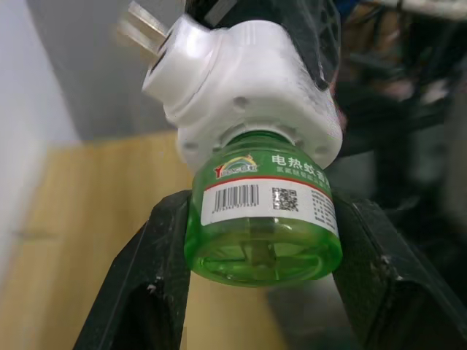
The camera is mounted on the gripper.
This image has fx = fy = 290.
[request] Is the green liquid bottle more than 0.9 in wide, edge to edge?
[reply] yes
